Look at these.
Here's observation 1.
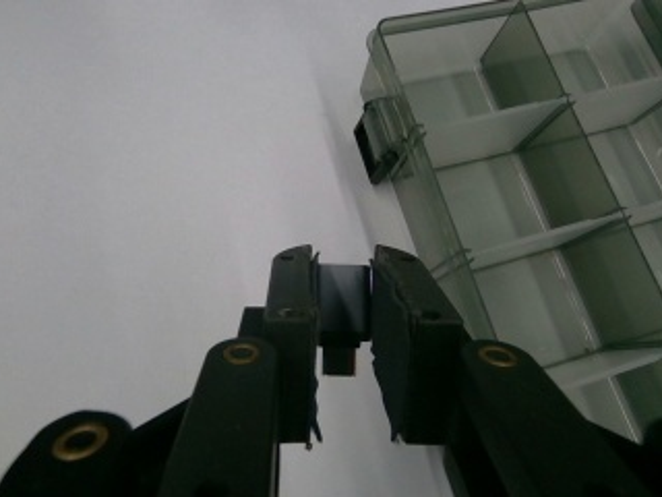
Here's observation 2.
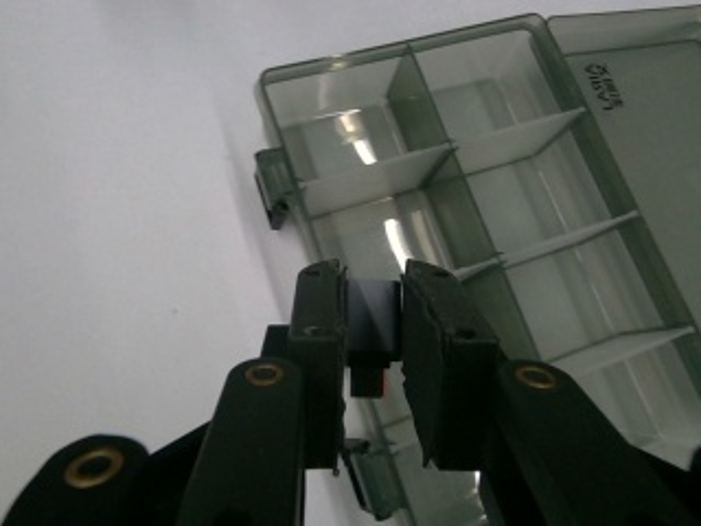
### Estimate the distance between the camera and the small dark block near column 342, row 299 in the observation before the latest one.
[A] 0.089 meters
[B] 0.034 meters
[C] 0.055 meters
[A] 0.089 meters

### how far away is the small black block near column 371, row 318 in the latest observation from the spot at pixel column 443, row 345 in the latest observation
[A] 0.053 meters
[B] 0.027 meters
[B] 0.027 meters

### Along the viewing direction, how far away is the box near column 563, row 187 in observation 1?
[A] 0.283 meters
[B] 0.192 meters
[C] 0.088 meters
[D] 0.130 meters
[B] 0.192 meters

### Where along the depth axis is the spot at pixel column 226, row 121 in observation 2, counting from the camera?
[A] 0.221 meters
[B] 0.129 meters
[A] 0.221 meters

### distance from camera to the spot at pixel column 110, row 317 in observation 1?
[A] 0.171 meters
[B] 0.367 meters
[A] 0.171 meters

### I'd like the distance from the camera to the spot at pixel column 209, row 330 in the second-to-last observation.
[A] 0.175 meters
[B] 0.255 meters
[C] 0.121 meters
[A] 0.175 meters

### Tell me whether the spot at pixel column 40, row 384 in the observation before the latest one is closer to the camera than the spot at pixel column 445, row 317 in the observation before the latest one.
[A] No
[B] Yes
[A] No

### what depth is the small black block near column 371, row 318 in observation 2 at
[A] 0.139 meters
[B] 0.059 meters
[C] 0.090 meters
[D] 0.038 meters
[C] 0.090 meters

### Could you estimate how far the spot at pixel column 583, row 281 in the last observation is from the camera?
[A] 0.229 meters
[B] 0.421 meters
[A] 0.229 meters

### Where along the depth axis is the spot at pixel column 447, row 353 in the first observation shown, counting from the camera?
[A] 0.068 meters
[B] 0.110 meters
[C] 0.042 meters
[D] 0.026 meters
[A] 0.068 meters

